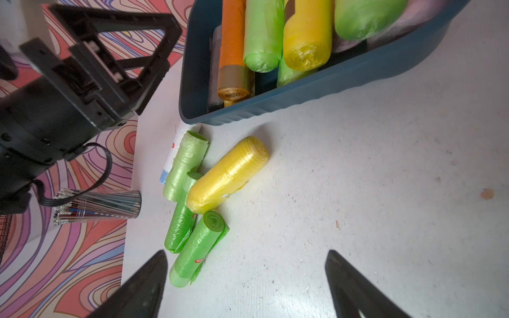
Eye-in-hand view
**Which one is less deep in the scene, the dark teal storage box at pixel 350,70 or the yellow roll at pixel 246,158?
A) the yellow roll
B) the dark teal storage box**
B) the dark teal storage box

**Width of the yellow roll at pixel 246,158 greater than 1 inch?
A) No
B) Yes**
B) Yes

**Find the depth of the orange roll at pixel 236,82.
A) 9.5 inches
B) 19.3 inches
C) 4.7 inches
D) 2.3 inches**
A) 9.5 inches

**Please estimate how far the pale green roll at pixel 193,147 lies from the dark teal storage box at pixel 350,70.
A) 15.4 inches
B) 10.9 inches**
B) 10.9 inches

